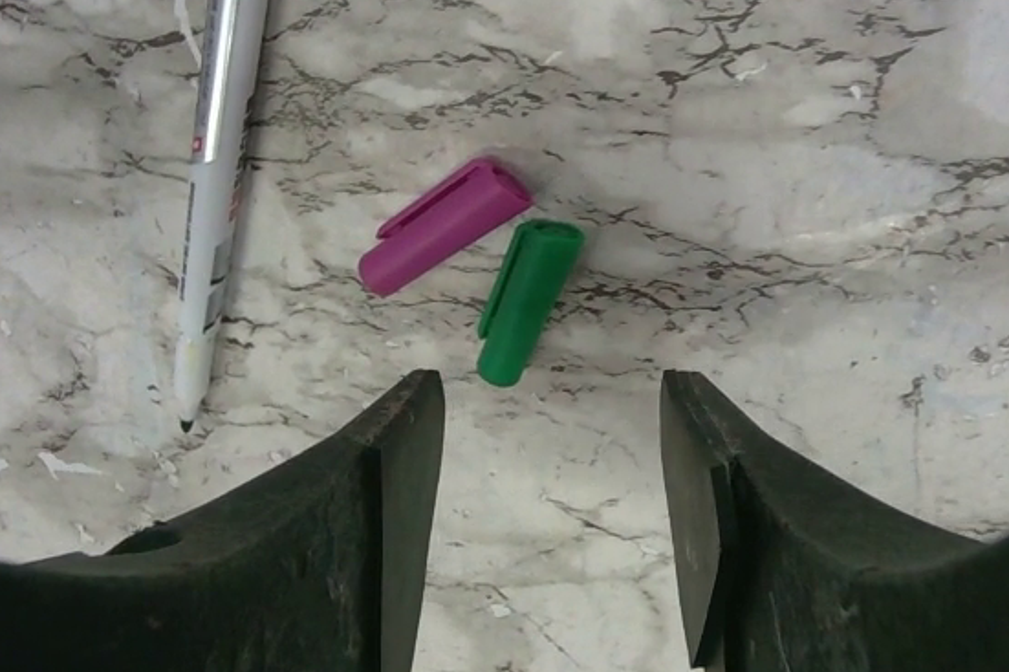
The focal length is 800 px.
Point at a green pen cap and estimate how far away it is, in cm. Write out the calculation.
Location: (548, 242)
Endpoints: (493, 287), (548, 312)
Apparent size = sqrt((548 - 493)^2 + (312 - 287)^2) = 60 px
True size ≈ 1.3 cm
Depth = focal length * true size / apparent size = 800 * 1.3 / 60 = 17.3 cm
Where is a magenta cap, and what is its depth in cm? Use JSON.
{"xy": [478, 200], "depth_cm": 16.5}
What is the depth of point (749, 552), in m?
0.08
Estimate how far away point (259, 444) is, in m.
0.21
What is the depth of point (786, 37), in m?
0.15
